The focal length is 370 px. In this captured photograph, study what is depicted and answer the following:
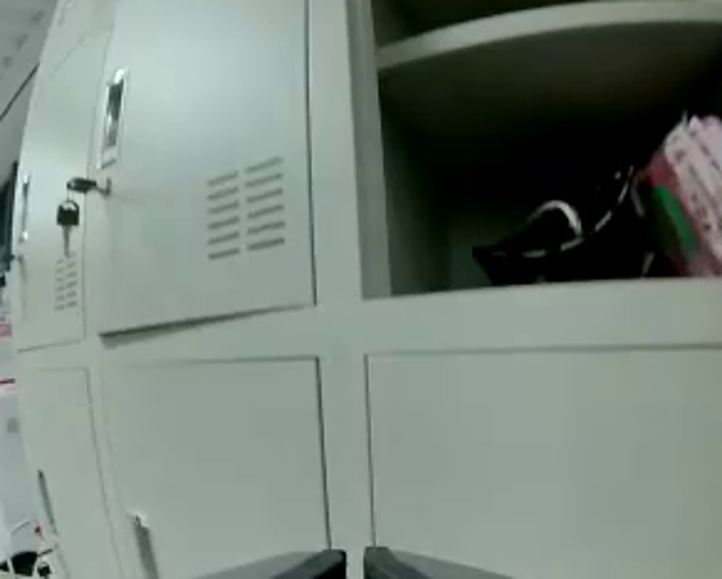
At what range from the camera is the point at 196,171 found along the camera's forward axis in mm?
268

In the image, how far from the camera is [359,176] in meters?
0.214

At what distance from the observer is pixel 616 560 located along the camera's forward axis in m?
0.128

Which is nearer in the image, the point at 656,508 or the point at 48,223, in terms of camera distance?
the point at 656,508

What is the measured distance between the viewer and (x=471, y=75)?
0.283m

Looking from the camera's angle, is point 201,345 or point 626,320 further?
point 201,345

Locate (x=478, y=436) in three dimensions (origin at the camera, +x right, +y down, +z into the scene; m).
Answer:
(0.058, 0.070, 0.167)

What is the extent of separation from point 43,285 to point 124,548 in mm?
338

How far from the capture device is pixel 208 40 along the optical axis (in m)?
0.285

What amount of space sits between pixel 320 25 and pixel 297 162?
101 mm

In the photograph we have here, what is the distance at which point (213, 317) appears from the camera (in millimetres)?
249

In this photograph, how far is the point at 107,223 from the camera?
1.040 ft

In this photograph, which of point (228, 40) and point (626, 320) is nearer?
point (626, 320)

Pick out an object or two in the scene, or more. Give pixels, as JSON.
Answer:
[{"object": "black bag", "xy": [552, 248]}]

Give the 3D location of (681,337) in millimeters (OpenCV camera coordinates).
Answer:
(139, 15, 134)

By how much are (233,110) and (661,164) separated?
12.34 inches

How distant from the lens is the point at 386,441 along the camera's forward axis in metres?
0.187

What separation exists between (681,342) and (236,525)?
292 millimetres
